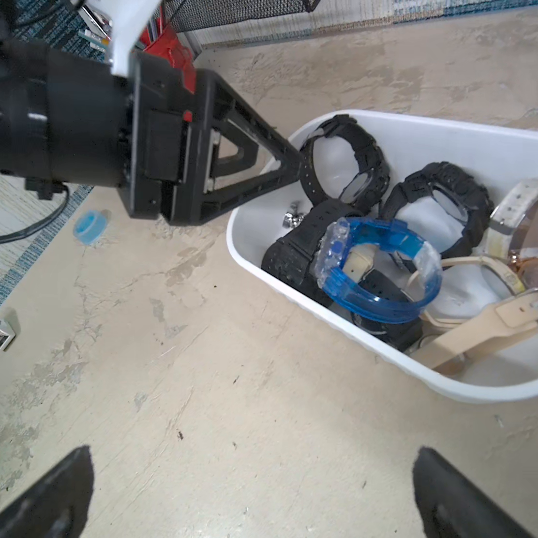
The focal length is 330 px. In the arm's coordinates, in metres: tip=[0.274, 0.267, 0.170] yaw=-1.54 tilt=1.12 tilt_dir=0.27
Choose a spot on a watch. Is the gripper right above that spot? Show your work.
Watch: at (364, 192)
Spot straight below the gripper: (357, 503)
Gap right in the picture ≈ 0.048 m
Gap up in the picture ≈ 0.208 m
Picture right, in the arm's axes = (cos(yaw), sin(yaw)) = (cos(-1.54), sin(-1.54)) = (0.031, -1.000)
Picture up, in the arm's axes = (-sin(yaw), cos(yaw)) = (1.000, 0.031)
Move = gap right × picture right + gap up × picture up = 0.048 × (0.031, -1.000) + 0.208 × (1.000, 0.031) = (0.209, -0.042) m
Target = tip + move = (0.274, 0.267) + (0.209, -0.042) = (0.483, 0.225) m
Length of the move = √(0.209² + (-0.042)²) = 0.213 m
Lined up (within 0.02 m)? 0.213 ≥ 0.02, so no
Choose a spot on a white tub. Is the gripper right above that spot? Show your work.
White tub: at (499, 154)
Spot straight below the gripper: (357, 503)
Gap right in the picture ≈ 0.139 m
Gap up in the picture ≈ 0.189 m
Picture right, in the arm's axes = (cos(yaw), sin(yaw)) = (cos(-1.54), sin(-1.54)) = (0.031, -1.000)
Picture up, in the arm's axes = (-sin(yaw), cos(yaw)) = (1.000, 0.031)
Move = gap right × picture right + gap up × picture up = 0.139 × (0.031, -1.000) + 0.189 × (1.000, 0.031) = (0.193, -0.133) m
Target = tip + move = (0.274, 0.267) + (0.193, -0.133) = (0.467, 0.134) m
Length of the move = √(0.193² + (-0.133)²) = 0.234 m
Lined up (within 0.02 m)? 0.234 ≥ 0.02, so no
